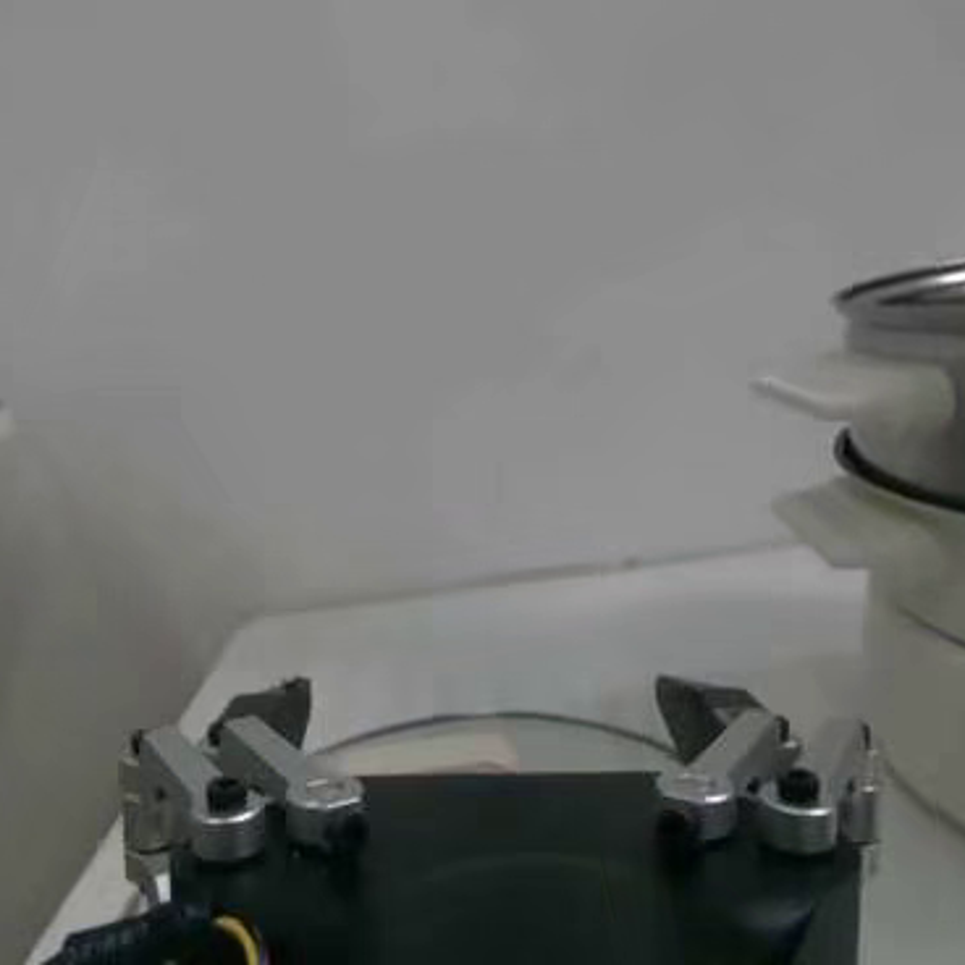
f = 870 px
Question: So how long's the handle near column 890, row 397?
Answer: 7.4 centimetres

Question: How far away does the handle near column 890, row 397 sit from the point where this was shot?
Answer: 30.8 centimetres

